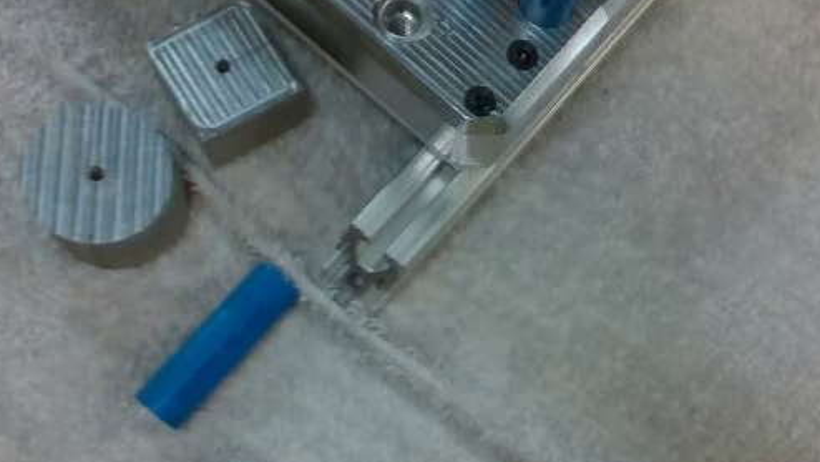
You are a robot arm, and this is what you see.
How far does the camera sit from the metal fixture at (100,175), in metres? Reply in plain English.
The metal fixture at (100,175) has a depth from the camera of 0.337 m.
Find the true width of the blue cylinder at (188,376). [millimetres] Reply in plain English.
Side to side, the width of the blue cylinder at (188,376) is about 18 mm.
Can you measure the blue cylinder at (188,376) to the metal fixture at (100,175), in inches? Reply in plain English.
Taking depth into account, the blue cylinder at (188,376) and the metal fixture at (100,175) are 2.8 in apart.
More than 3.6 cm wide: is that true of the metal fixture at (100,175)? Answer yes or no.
Yes
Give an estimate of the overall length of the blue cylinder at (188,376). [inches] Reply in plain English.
Measured along its longest side, the blue cylinder at (188,376) is about 2.5 in.
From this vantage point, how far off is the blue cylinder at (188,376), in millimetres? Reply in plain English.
From the viewpoint of this photo, the blue cylinder at (188,376) is 343 mm away.
